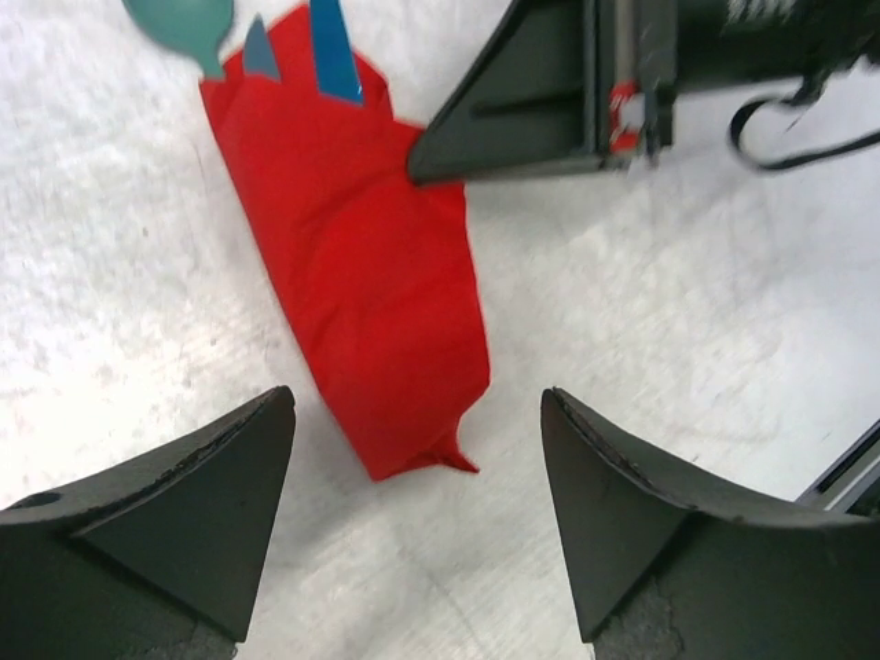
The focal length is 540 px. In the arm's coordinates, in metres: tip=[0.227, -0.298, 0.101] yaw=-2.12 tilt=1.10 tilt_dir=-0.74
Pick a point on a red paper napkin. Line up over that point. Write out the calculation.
Red paper napkin: pixel (365, 250)
Where the gripper would land: (371, 408)
Error right in the picture ≈ -0.005 m
Error up in the picture ≈ 0.062 m
Picture right, in the arm's axes = (cos(yaw), sin(yaw)) = (cos(-2.12), sin(-2.12)) = (-0.522, -0.853)
Picture up, in the arm's axes = (-sin(yaw), cos(yaw)) = (0.853, -0.522)
Move = error right × picture right + error up × picture up = -0.005 × (-0.522, -0.853) + 0.062 × (0.853, -0.522) = (0.055, -0.028) m
New position = tip + move = (0.227, -0.298) + (0.055, -0.028) = (0.282, -0.326) m
Distance to move = √(0.055² + (-0.028)²) = 0.062 m
Already lined up (within 0.02 m)? 0.062 ≥ 0.02, so no
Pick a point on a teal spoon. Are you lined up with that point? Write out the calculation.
Teal spoon: pixel (190, 28)
Where the gripper would land: (371, 408)
Error right in the picture ≈ -0.077 m
Error up in the picture ≈ 0.150 m
Picture right, in the arm's axes = (cos(yaw), sin(yaw)) = (cos(-2.12), sin(-2.12)) = (-0.522, -0.853)
Picture up, in the arm's axes = (-sin(yaw), cos(yaw)) = (0.853, -0.522)
Move = error right × picture right + error up × picture up = -0.077 × (-0.522, -0.853) + 0.150 × (0.853, -0.522) = (0.168, -0.013) m
New position = tip + move = (0.227, -0.298) + (0.168, -0.013) = (0.395, -0.311) m
Distance to move = √(0.168² + (-0.013)²) = 0.169 m
Lined up (within 0.02 m)? 0.169 ≥ 0.02, so no
